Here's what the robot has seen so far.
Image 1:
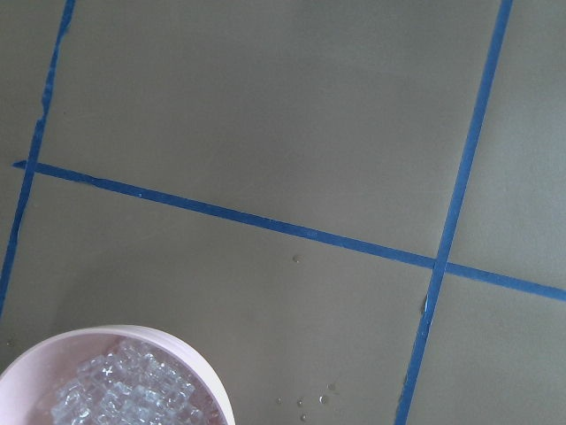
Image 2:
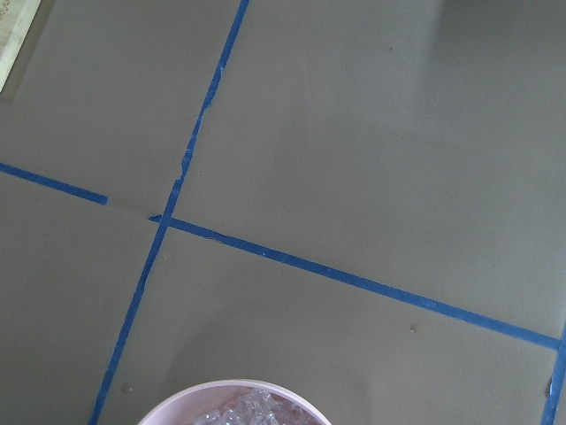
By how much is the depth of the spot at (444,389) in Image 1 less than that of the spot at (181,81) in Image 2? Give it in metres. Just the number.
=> 0.084
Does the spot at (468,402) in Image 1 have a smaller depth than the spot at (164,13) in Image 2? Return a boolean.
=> True
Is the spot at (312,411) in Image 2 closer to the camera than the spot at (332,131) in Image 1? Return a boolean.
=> True
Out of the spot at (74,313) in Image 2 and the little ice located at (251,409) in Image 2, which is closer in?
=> little ice located at (251,409) in Image 2
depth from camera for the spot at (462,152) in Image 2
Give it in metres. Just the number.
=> 0.406
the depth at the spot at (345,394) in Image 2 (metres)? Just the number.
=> 0.386
